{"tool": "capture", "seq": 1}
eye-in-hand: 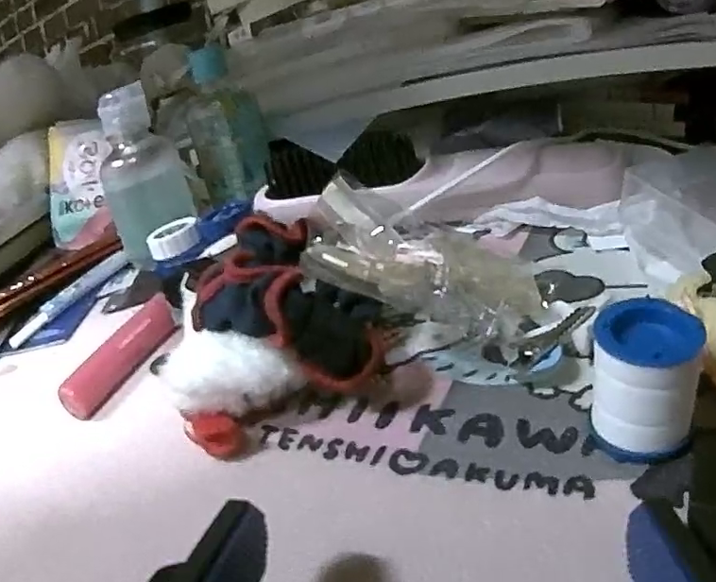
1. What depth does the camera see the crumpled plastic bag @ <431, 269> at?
0.189 m
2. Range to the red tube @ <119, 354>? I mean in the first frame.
0.228 m
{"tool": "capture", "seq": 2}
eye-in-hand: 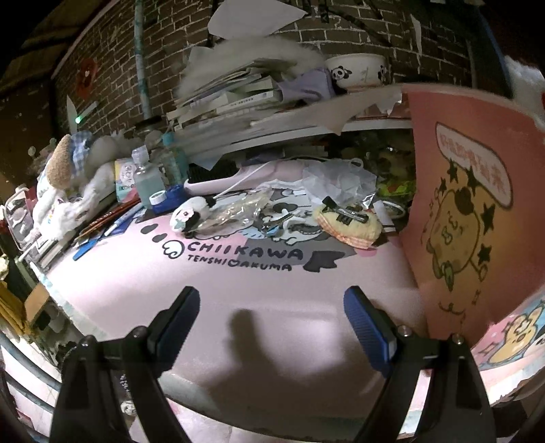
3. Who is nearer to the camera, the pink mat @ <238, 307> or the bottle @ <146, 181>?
the pink mat
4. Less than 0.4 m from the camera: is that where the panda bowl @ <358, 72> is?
yes
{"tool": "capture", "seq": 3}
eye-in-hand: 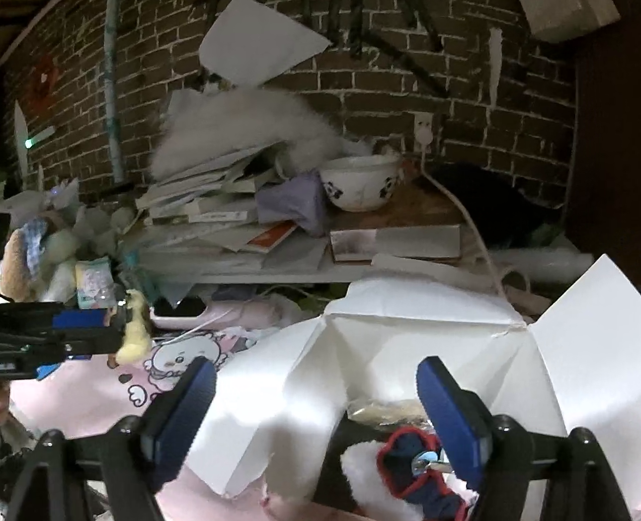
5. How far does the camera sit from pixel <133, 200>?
0.640 m
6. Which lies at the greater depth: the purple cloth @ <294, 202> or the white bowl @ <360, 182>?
the purple cloth
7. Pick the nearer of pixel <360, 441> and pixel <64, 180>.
pixel <360, 441>
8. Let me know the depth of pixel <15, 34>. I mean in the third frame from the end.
0.935 m
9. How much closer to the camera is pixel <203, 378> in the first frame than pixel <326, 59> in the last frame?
0.386 m
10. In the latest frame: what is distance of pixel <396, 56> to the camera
0.527 m
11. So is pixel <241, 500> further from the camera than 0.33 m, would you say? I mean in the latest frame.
no
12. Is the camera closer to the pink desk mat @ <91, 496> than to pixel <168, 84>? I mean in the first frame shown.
yes
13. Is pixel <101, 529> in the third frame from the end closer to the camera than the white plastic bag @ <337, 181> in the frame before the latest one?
yes
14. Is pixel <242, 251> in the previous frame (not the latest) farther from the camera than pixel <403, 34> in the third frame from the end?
no
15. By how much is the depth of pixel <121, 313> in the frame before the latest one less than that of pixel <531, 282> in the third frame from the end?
0.069 m
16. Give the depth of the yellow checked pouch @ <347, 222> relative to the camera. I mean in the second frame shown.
0.178 m
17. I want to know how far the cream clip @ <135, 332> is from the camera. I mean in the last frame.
0.170 m
